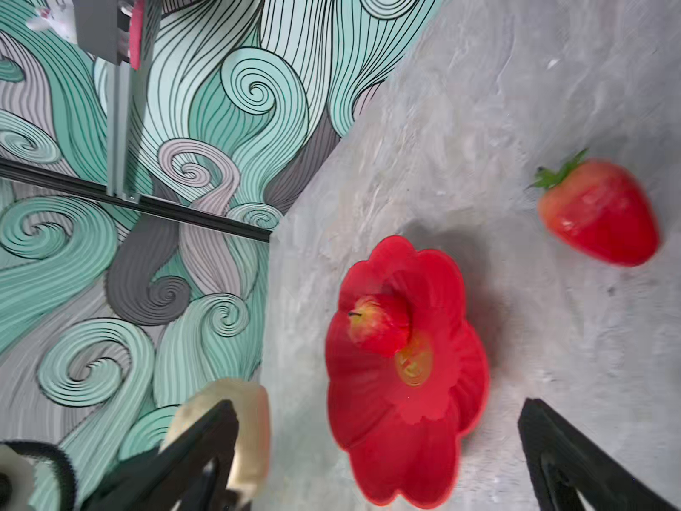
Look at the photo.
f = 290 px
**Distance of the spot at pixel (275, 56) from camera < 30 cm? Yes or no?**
no

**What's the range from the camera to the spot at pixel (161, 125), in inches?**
Looks like 26.2 in.

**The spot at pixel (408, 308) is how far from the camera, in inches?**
I'd say 14.0 in.

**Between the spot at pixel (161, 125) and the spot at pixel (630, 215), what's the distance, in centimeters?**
79.2 cm

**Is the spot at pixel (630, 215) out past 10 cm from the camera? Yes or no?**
yes

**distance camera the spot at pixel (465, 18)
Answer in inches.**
14.8 in or so.

